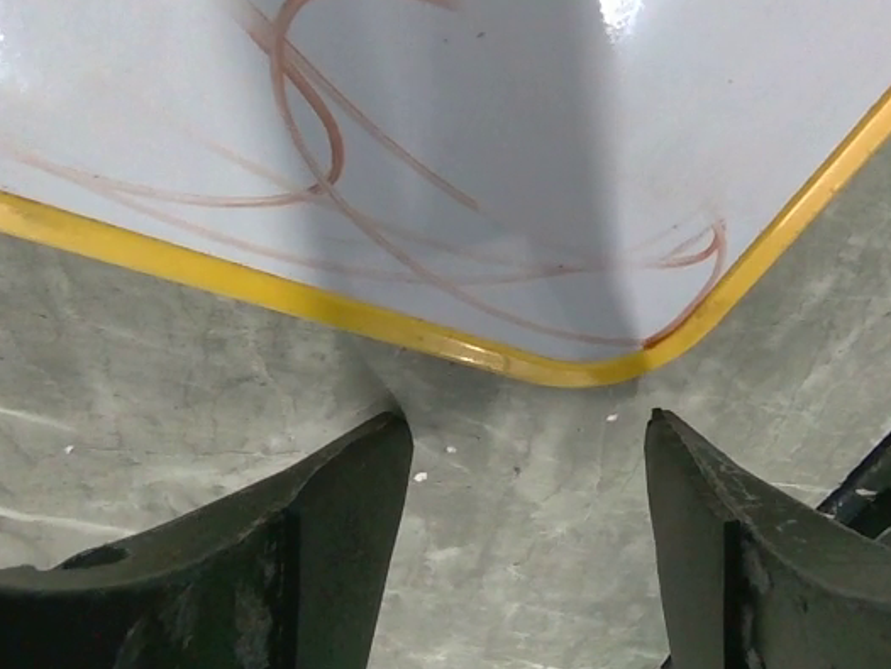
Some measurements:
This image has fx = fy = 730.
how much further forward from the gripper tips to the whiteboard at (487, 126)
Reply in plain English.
Moving straight along its axis, the tool tip reaches the level of the whiteboard at (487, 126) after 0.4 inches.
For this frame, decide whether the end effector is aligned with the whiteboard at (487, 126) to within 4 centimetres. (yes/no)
no
